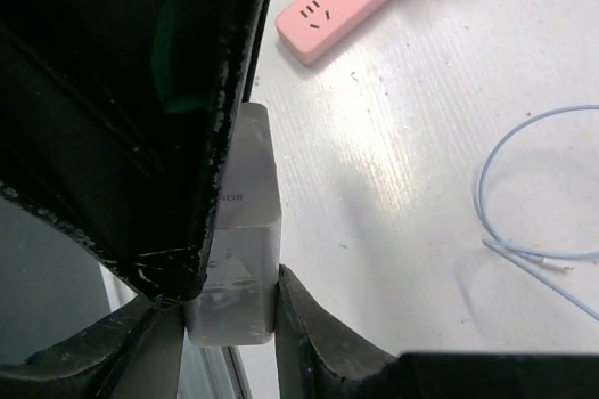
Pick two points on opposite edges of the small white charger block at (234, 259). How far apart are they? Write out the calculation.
Real span: about 7.5 cm
Endpoints: (227, 346), (249, 103)
Span in the image = sqrt((249 - 227)^2 + (346 - 103)^2) = 244 px
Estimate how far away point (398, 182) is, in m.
0.366
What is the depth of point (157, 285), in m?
0.099
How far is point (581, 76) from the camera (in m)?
0.348
